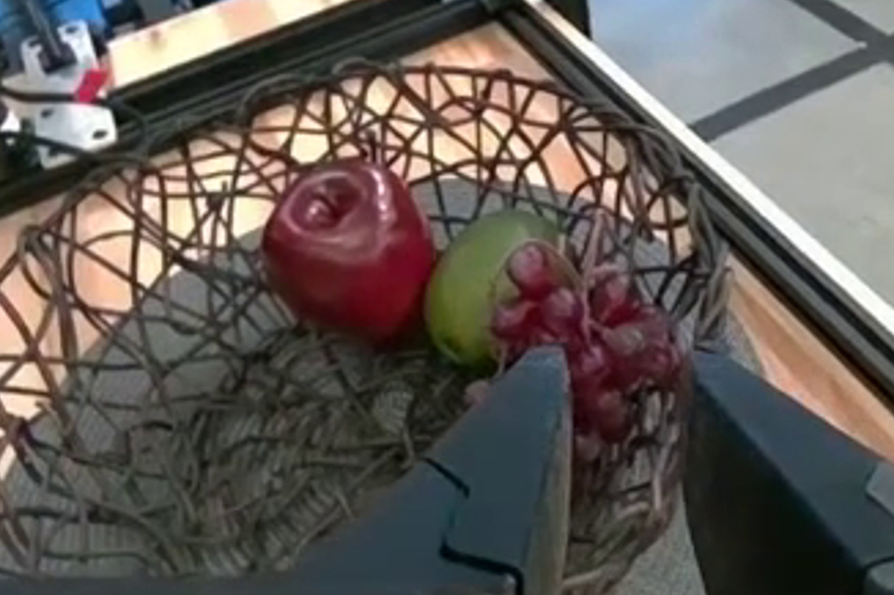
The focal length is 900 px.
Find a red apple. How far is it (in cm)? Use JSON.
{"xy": [349, 250], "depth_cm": 39.9}
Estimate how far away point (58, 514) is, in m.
0.375
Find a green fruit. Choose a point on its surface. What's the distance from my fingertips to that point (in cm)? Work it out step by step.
Where the fingertips would meet: at (646, 402), depth ≈ 10.9 cm
Green fruit: at (484, 286), depth ≈ 39.6 cm
Ahead = object depth − fingertip depth = 39.6 − 10.9 = 28.7 cm
Right of the fingertips ≈ -4.4 cm
Down from the fingertips ≈ -0.2 cm
Total distance = √(ahead² + right² + down²) = √(28.7² + (-4.4)² + (-0.2)²) = 29.0 cm
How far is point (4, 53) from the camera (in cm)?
55.3
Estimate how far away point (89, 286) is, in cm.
54.1
